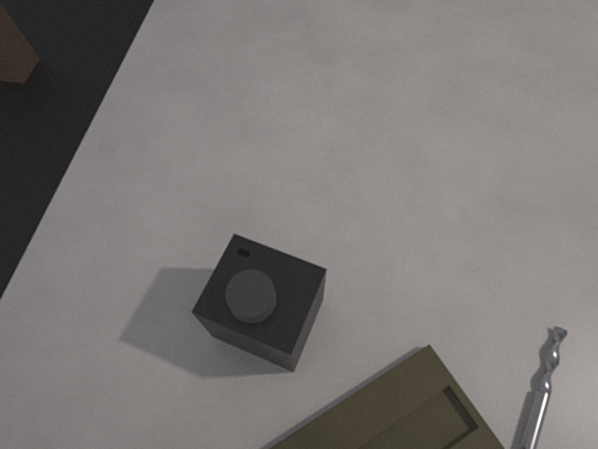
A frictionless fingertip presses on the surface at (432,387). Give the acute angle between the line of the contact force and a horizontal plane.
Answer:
90°.
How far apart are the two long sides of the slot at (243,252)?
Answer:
4 mm.
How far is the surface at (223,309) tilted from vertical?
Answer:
90°.
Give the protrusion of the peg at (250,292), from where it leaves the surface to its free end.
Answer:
13 mm.
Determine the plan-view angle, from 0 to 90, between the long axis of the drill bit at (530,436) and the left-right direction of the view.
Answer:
61°.
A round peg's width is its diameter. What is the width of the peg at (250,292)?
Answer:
27 mm.
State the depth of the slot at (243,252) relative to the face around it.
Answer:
8 mm.
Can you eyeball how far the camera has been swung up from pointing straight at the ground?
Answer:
27°.
